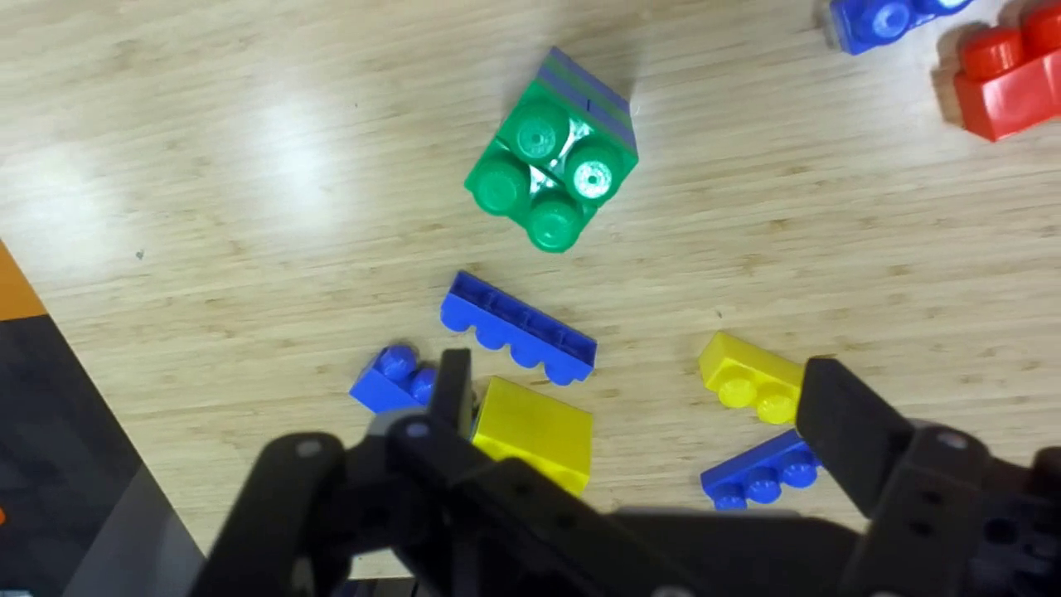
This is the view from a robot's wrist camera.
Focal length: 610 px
Input: If a tracker's offset is estimated x minus true x (rightward positive), and it put the estimate on the blue brick at pixel (392, 386) when the truth was the green LEGO block at pixel (554, 167), is the offset negative or positive?
1) negative
2) positive
Output: 1
Input: Leaving out the nearer of the blue brick at pixel (392, 386) and the green LEGO block at pixel (554, 167) to the camera, is the blue brick at pixel (392, 386) the one left?
1) no
2) yes
Output: 2
Input: In a Cartesian frame with y pointing up over the image, would subtracting the y of the blue brick at pixel (392, 386) from the y of the green LEGO block at pixel (554, 167) give a positive or negative number?
1) positive
2) negative
Output: 1
Input: Suppose the green LEGO block at pixel (554, 167) and the blue brick at pixel (392, 386) trade spots. Would the green LEGO block at pixel (554, 167) then be the one farther right in the image?
1) no
2) yes
Output: 1
